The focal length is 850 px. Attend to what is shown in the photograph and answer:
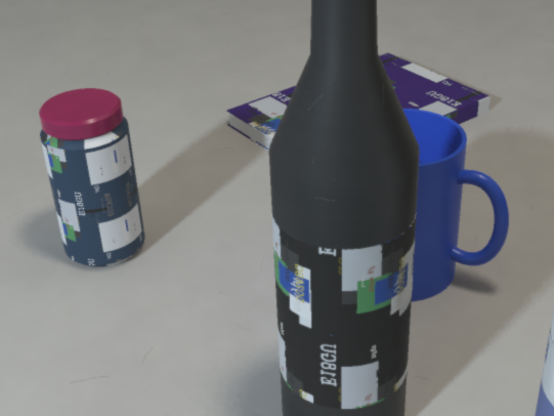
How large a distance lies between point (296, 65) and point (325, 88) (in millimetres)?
599

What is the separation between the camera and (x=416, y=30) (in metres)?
1.057

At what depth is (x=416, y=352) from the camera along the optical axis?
571mm

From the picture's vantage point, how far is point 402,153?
1.336 feet

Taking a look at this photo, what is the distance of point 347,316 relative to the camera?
17.36 inches

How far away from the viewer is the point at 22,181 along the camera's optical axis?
30.82 inches

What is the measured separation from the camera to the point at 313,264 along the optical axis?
0.428m

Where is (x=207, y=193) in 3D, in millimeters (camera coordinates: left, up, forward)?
(62, 13, 753)

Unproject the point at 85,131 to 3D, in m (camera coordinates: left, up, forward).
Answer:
(0.136, 0.054, 0.599)

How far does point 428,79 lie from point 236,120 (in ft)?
0.693

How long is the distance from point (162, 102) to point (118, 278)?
12.11 inches

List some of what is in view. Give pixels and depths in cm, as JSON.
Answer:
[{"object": "jar", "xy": [92, 176], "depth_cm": 61.6}]

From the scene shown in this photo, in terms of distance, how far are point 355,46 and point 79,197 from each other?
1.010 feet

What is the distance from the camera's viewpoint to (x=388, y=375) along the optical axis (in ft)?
1.558

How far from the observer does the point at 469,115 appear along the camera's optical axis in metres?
0.847

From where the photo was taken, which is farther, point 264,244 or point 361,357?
point 264,244
